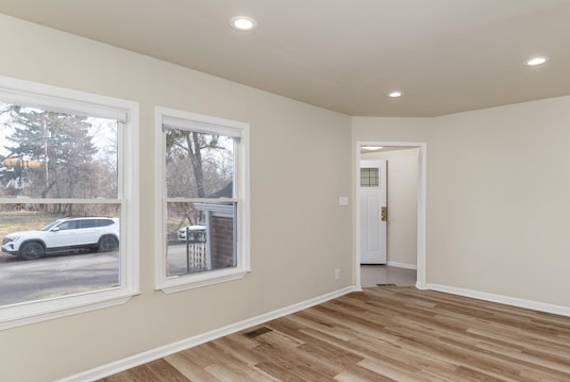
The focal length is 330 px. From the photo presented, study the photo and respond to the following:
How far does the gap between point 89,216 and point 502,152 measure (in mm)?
4652

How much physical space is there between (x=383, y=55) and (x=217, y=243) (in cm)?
234

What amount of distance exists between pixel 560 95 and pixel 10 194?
532cm

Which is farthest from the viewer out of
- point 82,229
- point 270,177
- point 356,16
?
point 270,177

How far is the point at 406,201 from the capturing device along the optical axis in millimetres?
6469

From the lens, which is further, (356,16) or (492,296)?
(492,296)

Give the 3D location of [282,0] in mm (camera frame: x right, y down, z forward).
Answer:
(-10, -1144, 2073)

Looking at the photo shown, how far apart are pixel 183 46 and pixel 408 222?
520 centimetres

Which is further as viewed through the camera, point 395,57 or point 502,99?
point 502,99

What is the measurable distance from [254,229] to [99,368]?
179 centimetres

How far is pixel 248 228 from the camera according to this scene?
3.60 m

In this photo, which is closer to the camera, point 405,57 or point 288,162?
point 405,57

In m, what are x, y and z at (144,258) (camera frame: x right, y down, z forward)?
(-1.18, 0.57, 2.88)

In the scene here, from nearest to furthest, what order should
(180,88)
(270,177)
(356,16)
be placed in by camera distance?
(356,16)
(180,88)
(270,177)

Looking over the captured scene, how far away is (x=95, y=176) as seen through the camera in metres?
2.74

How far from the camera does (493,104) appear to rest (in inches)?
164

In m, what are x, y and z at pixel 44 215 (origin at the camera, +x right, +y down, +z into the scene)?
(-1.71, 0.18, 2.51)

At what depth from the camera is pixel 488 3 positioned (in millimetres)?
2008

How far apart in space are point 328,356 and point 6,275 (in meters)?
2.45

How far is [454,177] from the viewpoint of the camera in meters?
4.65

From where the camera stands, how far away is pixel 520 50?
8.56ft

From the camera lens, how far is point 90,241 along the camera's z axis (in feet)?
8.84

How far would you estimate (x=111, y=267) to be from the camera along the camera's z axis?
279cm
